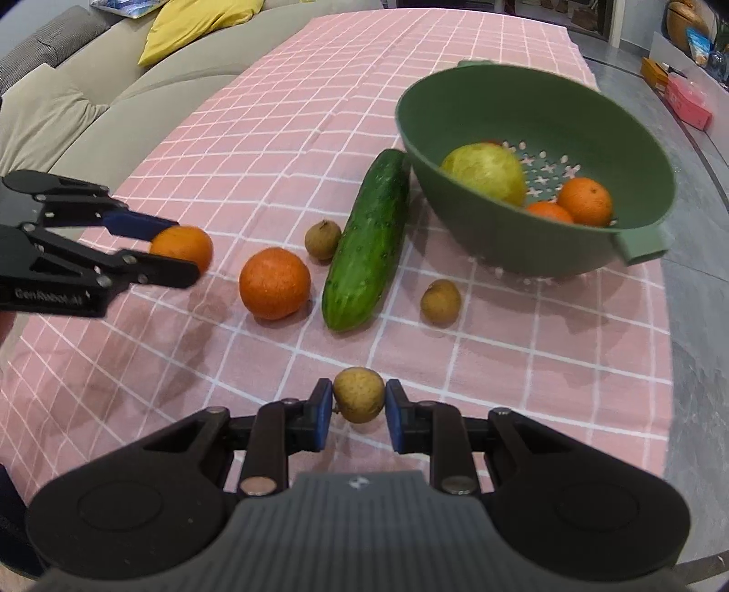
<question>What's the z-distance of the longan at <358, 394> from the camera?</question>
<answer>approx. 13.1cm</answer>
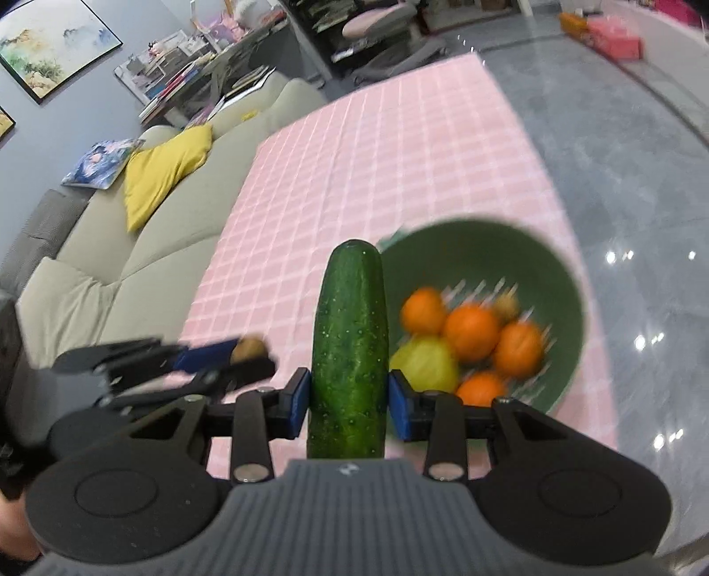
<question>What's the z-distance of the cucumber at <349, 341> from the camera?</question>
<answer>approx. 13.2cm</answer>
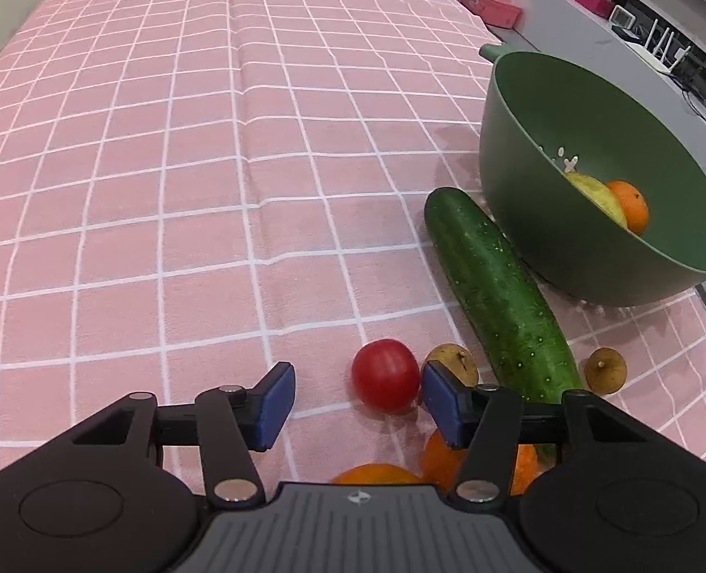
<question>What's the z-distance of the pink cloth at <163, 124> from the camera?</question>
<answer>approx. 24.5cm</answer>
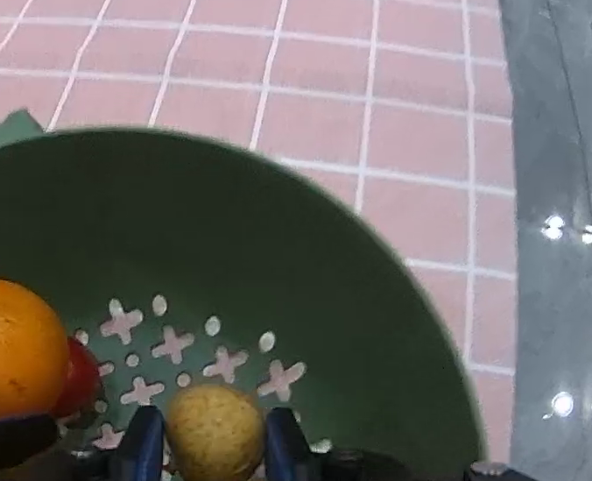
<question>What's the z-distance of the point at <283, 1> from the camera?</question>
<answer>approx. 32.7cm</answer>
